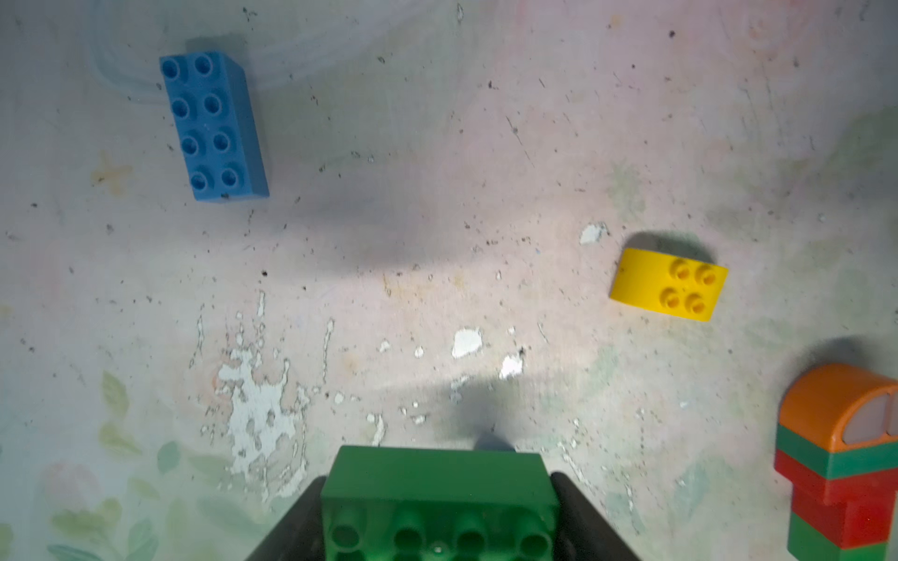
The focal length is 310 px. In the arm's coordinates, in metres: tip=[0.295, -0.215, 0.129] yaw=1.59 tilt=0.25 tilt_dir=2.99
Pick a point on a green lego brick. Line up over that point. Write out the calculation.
Green lego brick: pixel (438, 486)
Where the gripper would land: (439, 478)
Error right in the picture ≈ -0.002 m
Error up in the picture ≈ 0.012 m (measured in the arm's xy plane; from this camera angle, the point appears below the landing spot)
Picture right, in the arm's axes = (cos(yaw), sin(yaw)) = (cos(1.59), sin(1.59)) = (-0.019, 1.000)
Picture up, in the arm's axes = (-sin(yaw), cos(yaw)) = (-1.000, -0.019)
Move = error right × picture right + error up × picture up = -0.002 × (-0.019, 1.000) + 0.012 × (-1.000, -0.019) = (-0.012, -0.002) m
Target = tip + move = (0.295, -0.215) + (-0.012, -0.002) = (0.283, -0.217) m
Length of the move = √((-0.012)² + (-0.002)²) = 0.012 m
Lined up already (within 0.02 m)? 0.012 < 0.02, so yes
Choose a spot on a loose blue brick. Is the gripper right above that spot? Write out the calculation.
Loose blue brick: pixel (213, 125)
Where the gripper would land: (439, 478)
Error right in the picture ≈ -0.114 m
Error up in the picture ≈ 0.118 m
Picture right, in the arm's axes = (cos(yaw), sin(yaw)) = (cos(1.59), sin(1.59)) = (-0.019, 1.000)
Picture up, in the arm's axes = (-sin(yaw), cos(yaw)) = (-1.000, -0.019)
Move = error right × picture right + error up × picture up = -0.114 × (-0.019, 1.000) + 0.118 × (-1.000, -0.019) = (-0.116, -0.116) m
Target = tip + move = (0.295, -0.215) + (-0.116, -0.116) = (0.179, -0.331) m
Length of the move = √((-0.116)² + (-0.116)²) = 0.164 m
Lined up (within 0.02 m)? 0.164 ≥ 0.02, so no
